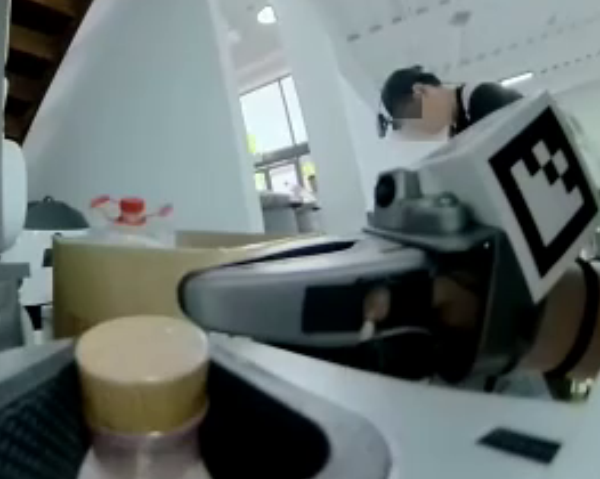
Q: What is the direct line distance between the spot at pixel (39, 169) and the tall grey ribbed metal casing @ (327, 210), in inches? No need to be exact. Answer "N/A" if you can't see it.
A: N/A
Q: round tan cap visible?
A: Yes.
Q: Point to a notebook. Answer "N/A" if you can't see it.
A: N/A
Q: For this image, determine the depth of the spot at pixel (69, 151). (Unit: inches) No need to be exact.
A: 59 inches.
